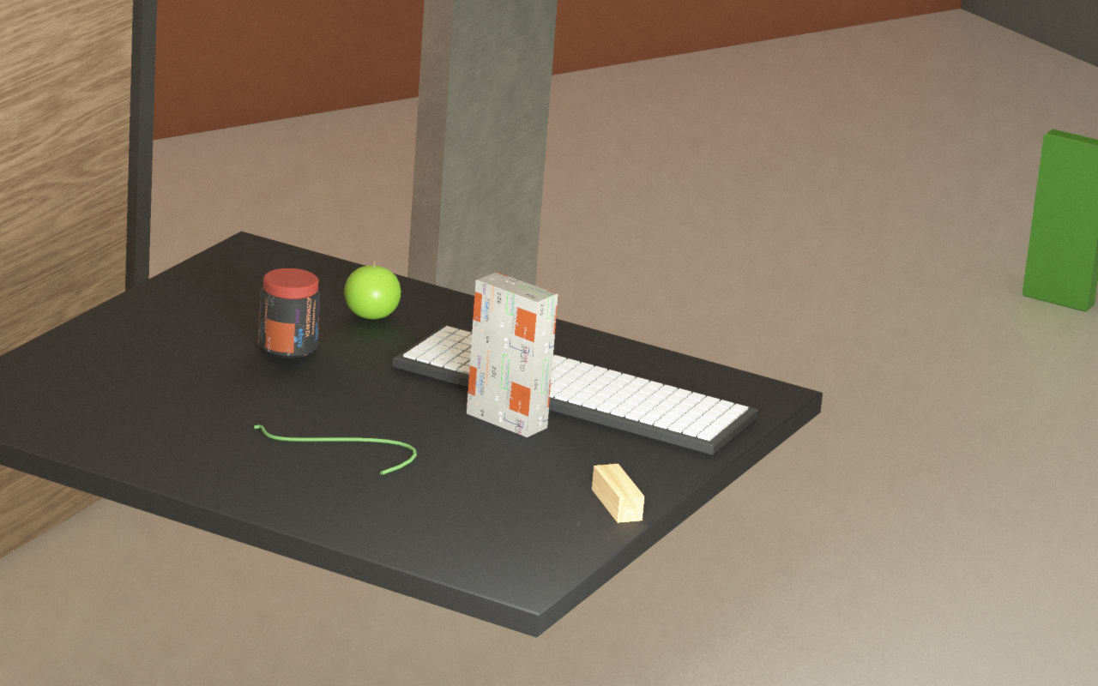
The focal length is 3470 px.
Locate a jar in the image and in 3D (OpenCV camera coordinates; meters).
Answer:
(289, 313), at (-0.317, -0.036, 4.237)

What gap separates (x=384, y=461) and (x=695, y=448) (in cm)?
37.3

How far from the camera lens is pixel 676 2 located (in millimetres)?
7726

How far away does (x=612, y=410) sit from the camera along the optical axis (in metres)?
4.158

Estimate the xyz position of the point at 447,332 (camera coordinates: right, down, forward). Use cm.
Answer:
(-12.7, -1.3, 433.7)

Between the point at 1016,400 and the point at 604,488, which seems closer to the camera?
the point at 604,488

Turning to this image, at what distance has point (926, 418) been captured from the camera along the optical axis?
6026 mm

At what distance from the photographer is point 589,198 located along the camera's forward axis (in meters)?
6.903

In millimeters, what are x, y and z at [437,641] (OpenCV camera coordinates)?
(-165, 443, 5143)

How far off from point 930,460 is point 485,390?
1891 mm

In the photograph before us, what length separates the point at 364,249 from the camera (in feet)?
21.526

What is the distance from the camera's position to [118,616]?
5.142m

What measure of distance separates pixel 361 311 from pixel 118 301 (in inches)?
12.16

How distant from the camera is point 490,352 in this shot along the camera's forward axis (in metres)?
4.101

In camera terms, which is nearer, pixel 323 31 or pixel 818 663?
pixel 818 663

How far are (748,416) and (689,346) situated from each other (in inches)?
81.69

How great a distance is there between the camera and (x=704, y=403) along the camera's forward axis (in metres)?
4.191
